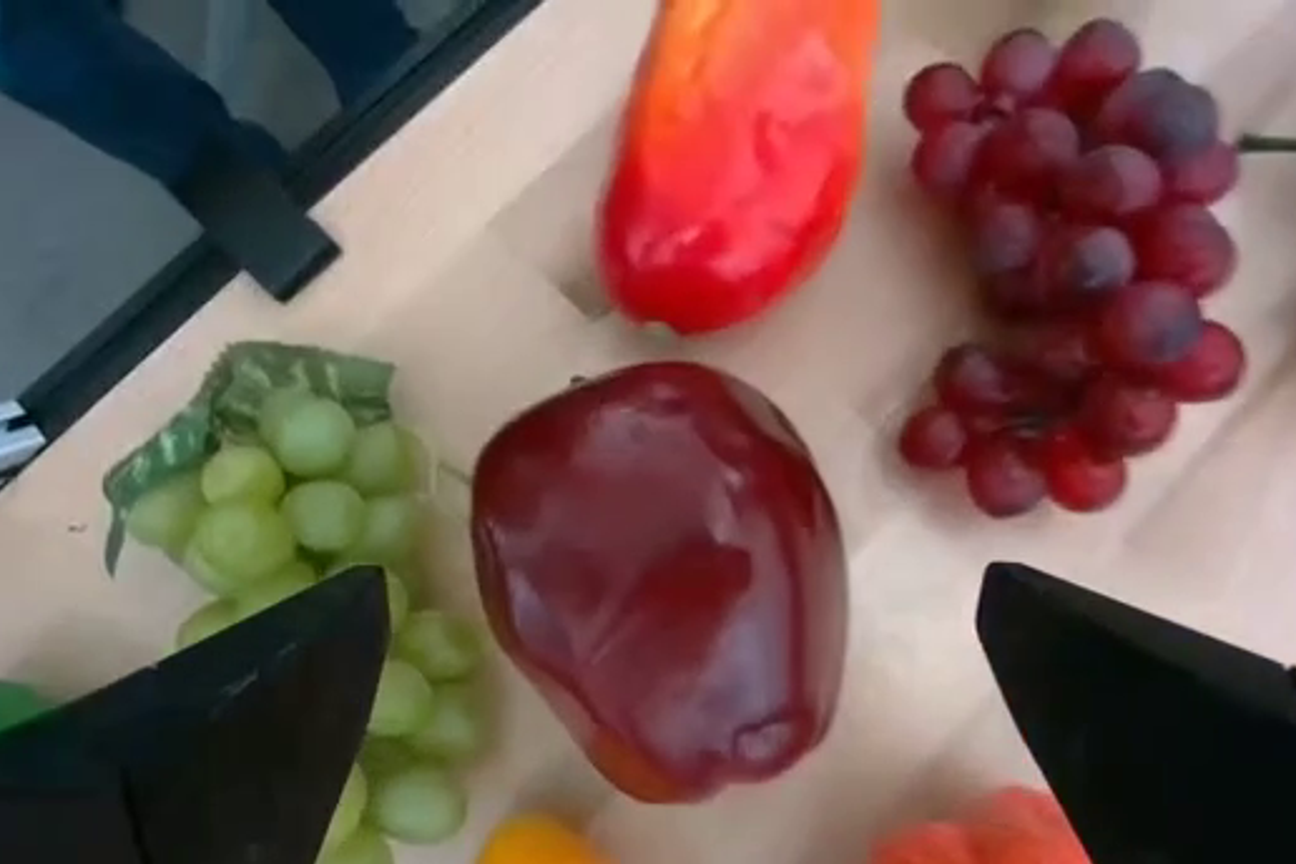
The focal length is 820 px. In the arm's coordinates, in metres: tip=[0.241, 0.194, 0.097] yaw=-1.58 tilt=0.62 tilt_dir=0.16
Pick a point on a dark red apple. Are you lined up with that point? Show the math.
Dark red apple: pixel (661, 576)
Where the gripper would land if it went straight down: (687, 615)
Gap right in the image ≈ -0.005 m
Gap up in the image ≈ 0.008 m
Image right, in the arm's axes = (cos(yaw), sin(yaw)) = (cos(-1.58), sin(-1.58)) = (-0.009, -1.000)
Image up, in the arm's axes = (-sin(yaw), cos(yaw)) = (1.000, -0.009)
Move = gap right × image right + gap up × image up = -0.005 × (-0.009, -1.000) + 0.008 × (1.000, -0.009) = (0.008, 0.005) m
Goal = tip + move = (0.241, 0.194) + (0.008, 0.005) = (0.249, 0.199) m
Distance to move = √(0.008² + 0.005²) = 0.009 m
Lined up (within 0.02 m)? 0.009 < 0.02, so yes
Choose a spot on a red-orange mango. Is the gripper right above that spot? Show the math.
Red-orange mango: pixel (734, 139)
Where the gripper would land if it went straight down: (687, 615)
Gap right in the image ≈ 0.012 m
Gap up in the image ≈ 0.106 m
Image right, in the arm's axes = (cos(yaw), sin(yaw)) = (cos(-1.58), sin(-1.58)) = (-0.009, -1.000)
Image up, in the arm's axes = (-sin(yaw), cos(yaw)) = (1.000, -0.009)
Move = gap right × image right + gap up × image up = 0.012 × (-0.009, -1.000) + 0.106 × (1.000, -0.009) = (0.106, -0.013) m
Goal = tip + move = (0.241, 0.194) + (0.106, -0.013) = (0.347, 0.181) m
Distance to move = √(0.106² + (-0.013)²) = 0.107 m
Lined up (within 0.02 m)? 0.107 ≥ 0.02, so no
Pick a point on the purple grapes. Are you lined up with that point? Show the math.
Purple grapes: pixel (1078, 239)
Where the gripper would land if it went straight down: (687, 615)
Gap right in the image ≈ 0.085 m
Gap up in the image ≈ 0.081 m
Image right, in the arm's axes = (cos(yaw), sin(yaw)) = (cos(-1.58), sin(-1.58)) = (-0.009, -1.000)
Image up, in the arm's axes = (-sin(yaw), cos(yaw)) = (1.000, -0.009)
Move = gap right × image right + gap up × image up = 0.085 × (-0.009, -1.000) + 0.081 × (1.000, -0.009) = (0.080, -0.086) m
Goal = tip + move = (0.241, 0.194) + (0.080, -0.086) = (0.321, 0.108) m
Distance to move = √(0.080² + (-0.086)²) = 0.117 m
Lined up (within 0.02 m)? 0.117 ≥ 0.02, so no
